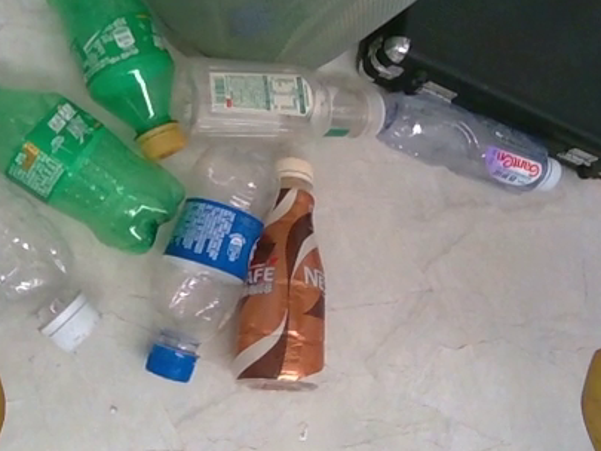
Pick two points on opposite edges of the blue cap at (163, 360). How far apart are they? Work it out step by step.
Physical size ≈ 2.9 cm
Opposite edges: (148, 355), (192, 370)
Size in the image = √((192 - 148)² + (370 - 355)²) = 46 px
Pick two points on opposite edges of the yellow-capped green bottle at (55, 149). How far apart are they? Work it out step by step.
Physical size ≈ 5.9 cm
Opposite edges: (27, 191), (83, 110)
Size in the image = √((83 - 27)² + (191 - 110)²) = 98 px
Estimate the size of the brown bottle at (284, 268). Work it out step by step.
Physical size ≈ 16.4 cm
Opposite edges: (276, 387), (293, 158)
Size in the image = √((293 - 276)² + (387 - 158)²) = 230 px
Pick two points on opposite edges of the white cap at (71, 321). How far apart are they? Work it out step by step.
Physical size ≈ 2.2 cm
Opposite edges: (61, 311), (87, 338)
Size in the image = √((87 - 61)² + (338 - 311)²) = 37 px
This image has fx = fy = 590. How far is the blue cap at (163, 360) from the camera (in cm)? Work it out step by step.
Distance from the camera = focal length · physical size / size in the image = 590 · 2.9 / 46 = 37.2 cm
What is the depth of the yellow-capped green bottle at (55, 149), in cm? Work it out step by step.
Distance from the camera = focal length · physical size / size in the image = 590 · 5.9 / 98 = 35.5 cm
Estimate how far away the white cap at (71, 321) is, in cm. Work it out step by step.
Distance from the camera = focal length · physical size / size in the image = 590 · 2.2 / 37 = 35.1 cm
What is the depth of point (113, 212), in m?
0.36
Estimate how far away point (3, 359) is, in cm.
35.7
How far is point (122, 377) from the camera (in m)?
0.38
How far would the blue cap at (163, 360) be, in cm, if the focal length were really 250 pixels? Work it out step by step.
Distance from the camera = focal length · physical size / size in the image = 250 · 2.9 / 46 = 15.8 cm
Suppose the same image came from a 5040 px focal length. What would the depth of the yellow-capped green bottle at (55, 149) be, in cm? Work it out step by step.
Distance from the camera = focal length · physical size / size in the image = 5040 · 5.9 / 98 = 303.4 cm
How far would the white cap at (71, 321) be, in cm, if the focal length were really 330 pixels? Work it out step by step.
Distance from the camera = focal length · physical size / size in the image = 330 · 2.2 / 37 = 19.6 cm
